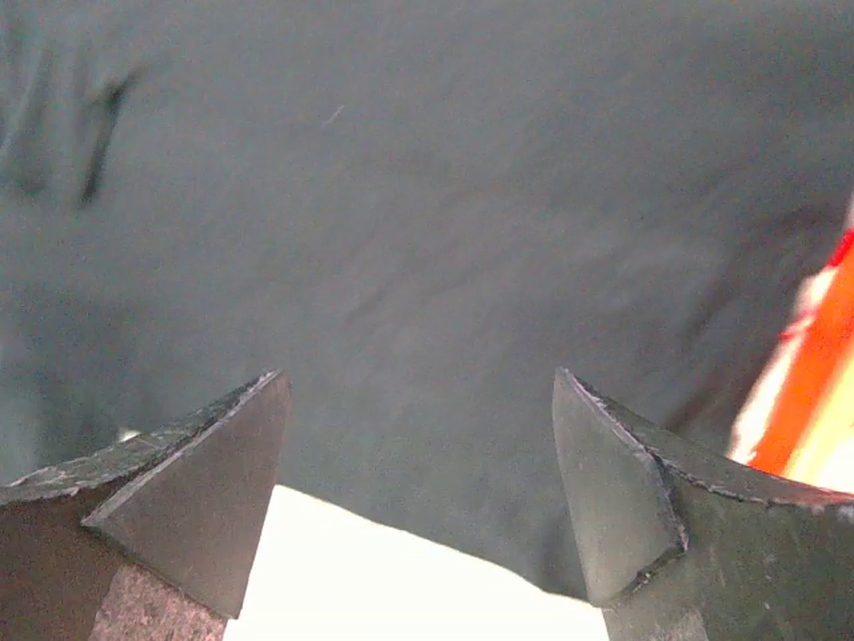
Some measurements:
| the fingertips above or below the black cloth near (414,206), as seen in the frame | below |
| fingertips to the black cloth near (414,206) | 16.6 centimetres |
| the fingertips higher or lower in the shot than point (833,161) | lower |
